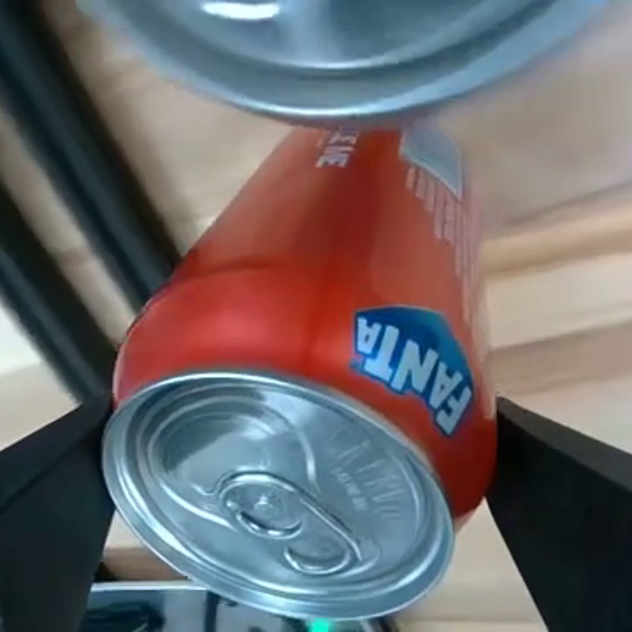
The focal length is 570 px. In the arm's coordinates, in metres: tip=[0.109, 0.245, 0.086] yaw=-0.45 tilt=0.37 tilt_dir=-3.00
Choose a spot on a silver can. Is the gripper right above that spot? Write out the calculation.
Silver can: pixel (323, 44)
Spot straight below the gripper: (301, 421)
Error right in the image ≈ 0.005 m
Error up in the image ≈ 0.068 m
Image right, in the arm's axes = (cos(yaw), sin(yaw)) = (cos(-0.45), sin(-0.45)) = (0.900, -0.435)
Image up, in the arm's axes = (-sin(yaw), cos(yaw)) = (0.435, 0.900)
Move = error right * image right + error up * image up = 0.005 * (0.900, -0.435) + 0.068 * (0.435, 0.900) = (0.034, 0.059) m
New position = tip + move = (0.109, 0.245) + (0.034, 0.059) = (0.143, 0.304) m
Length of the move = sqrt(0.034^2 + 0.059^2) = 0.068 m
Lined up (within 0.02 m)? 0.068 >= 0.02, so no
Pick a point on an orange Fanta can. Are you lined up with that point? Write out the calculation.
Orange Fanta can: pixel (308, 438)
Spot straight below the gripper: (301, 421)
Error right in the image ≈ 0.007 m
Error up in the image ≈ 0.019 m (measured parallel to the ground, though from here the point appears below the landing spot)
Image right, in the arm's axes = (cos(yaw), sin(yaw)) = (cos(-0.45), sin(-0.45)) = (0.900, -0.435)
Image up, in the arm's axes = (-sin(yaw), cos(yaw)) = (0.435, 0.900)
Move = error right * image right + error up * image up = 0.007 * (0.900, -0.435) + 0.019 * (0.435, 0.900) = (0.015, 0.014) m
New position = tip + move = (0.109, 0.245) + (0.015, 0.014) = (0.124, 0.259) m
Length of the move = sqrt(0.015^2 + 0.014^2) = 0.021 m
Lined up (within 0.02 m)? 0.021 >= 0.02, so no
